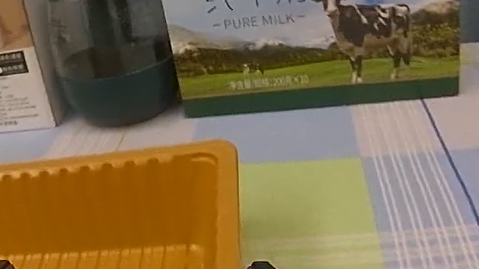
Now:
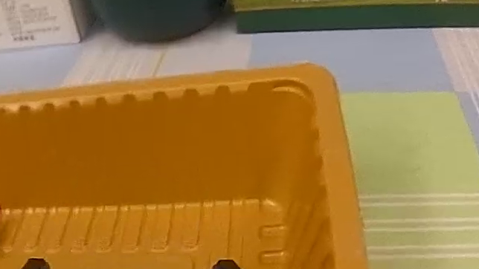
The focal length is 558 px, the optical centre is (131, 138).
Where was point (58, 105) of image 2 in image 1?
[32, 174]
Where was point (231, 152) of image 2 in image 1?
[162, 209]
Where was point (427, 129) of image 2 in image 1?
[331, 188]
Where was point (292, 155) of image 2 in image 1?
[207, 209]
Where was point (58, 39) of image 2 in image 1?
[37, 124]
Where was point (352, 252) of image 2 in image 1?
[230, 267]
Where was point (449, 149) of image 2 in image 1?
[347, 203]
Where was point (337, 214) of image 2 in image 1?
[222, 243]
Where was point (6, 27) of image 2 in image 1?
out of view
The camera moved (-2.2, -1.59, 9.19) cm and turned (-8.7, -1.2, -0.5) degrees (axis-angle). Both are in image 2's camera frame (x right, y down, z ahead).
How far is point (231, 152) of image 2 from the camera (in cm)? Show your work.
In image 1: (162, 209)
Lens distortion: small
With the camera's turn undone = (162, 209) rotated by (8.7, 1.2, 0.5) degrees = (173, 124)
Disparity in x = 173 - 231 = -58 px
Pixels from centre = 173 - 131 = 42 px
Depth = (focal length · move right - pixels from centre · move ahead) / disparity = (558 · (-2.2) - 42 · 9.19) / (-58) = (-1227.6 - 385.98) / (-58) = -1613.58 / (-58) = 27.8 cm
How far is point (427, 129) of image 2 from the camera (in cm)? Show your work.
In image 1: (331, 188)
Lens distortion: too large to triangulate
Depth ≈ 30.7 cm
